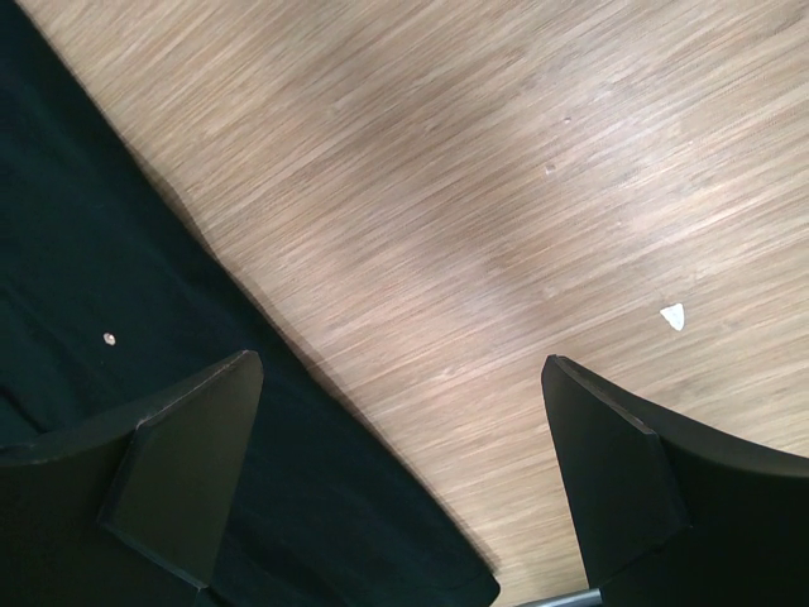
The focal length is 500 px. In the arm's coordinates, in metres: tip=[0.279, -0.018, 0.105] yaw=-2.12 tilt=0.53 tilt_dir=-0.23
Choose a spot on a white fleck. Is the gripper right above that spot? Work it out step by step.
White fleck: at (675, 312)
Spot straight below the gripper: (435, 271)
Gap right in the image ≈ 0.109 m
Gap up in the image ≈ -0.014 m
Image right, in the arm's axes = (cos(yaw), sin(yaw)) = (cos(-2.12), sin(-2.12)) = (-0.522, -0.853)
Image up, in the arm's axes = (-sin(yaw), cos(yaw)) = (0.853, -0.522)
Move = gap right × image right + gap up × image up = 0.109 × (-0.522, -0.853) + (-0.014) × (0.853, -0.522) = (-0.069, -0.086) m
Goal = tip + move = (0.279, -0.018) + (-0.069, -0.086) = (0.210, -0.104) m
Distance to move = √((-0.069)² + (-0.086)²) = 0.110 m
Lined up (within 0.02 m)? 0.110 ≥ 0.02, so no
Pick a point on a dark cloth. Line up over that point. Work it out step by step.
Dark cloth: at (333, 525)
Spot straight below the gripper: (435, 271)
Gap right in the image ≈ -0.059 m
Gap up in the image ≈ -0.165 m
Image right, in the arm's axes = (cos(yaw), sin(yaw)) = (cos(-2.12), sin(-2.12)) = (-0.522, -0.853)
Image up, in the arm's axes = (-sin(yaw), cos(yaw)) = (0.853, -0.522)
Move = gap right × image right + gap up × image up = -0.059 × (-0.522, -0.853) + (-0.165) × (0.853, -0.522) = (-0.110, 0.136) m
Goal = tip + move = (0.279, -0.018) + (-0.110, 0.136) = (0.169, 0.118) m
Distance to move = √((-0.110)² + 0.136²) = 0.175 m
Lined up before moving (within 0.02 m)? 0.175 ≥ 0.02, so no
